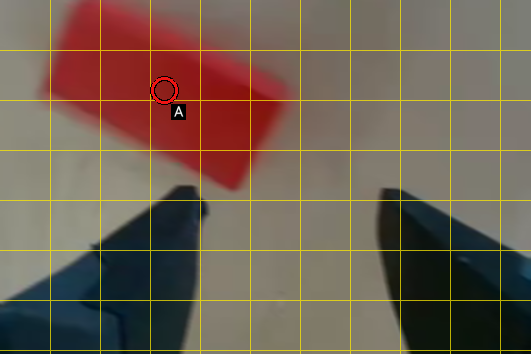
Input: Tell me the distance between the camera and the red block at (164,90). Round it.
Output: Maybe 0.14 m.
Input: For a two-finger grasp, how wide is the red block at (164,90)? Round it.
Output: 0.03 m or so.
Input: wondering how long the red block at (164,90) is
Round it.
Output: Probably 0.06 m.
